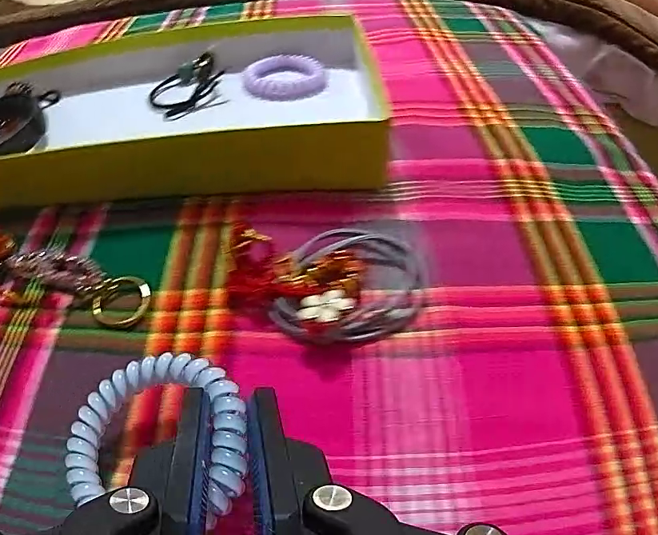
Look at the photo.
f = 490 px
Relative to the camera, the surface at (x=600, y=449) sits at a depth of 5.1 in.
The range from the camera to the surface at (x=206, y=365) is 5.1 in.
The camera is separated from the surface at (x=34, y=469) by 4.8 in.
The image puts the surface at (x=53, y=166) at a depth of 7.6 in.
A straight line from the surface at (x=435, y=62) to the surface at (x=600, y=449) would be 10.4 in long.
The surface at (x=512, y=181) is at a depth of 8.5 in.
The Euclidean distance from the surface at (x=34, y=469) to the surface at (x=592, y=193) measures 10.1 in.
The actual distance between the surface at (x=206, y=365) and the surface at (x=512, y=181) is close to 6.4 in.
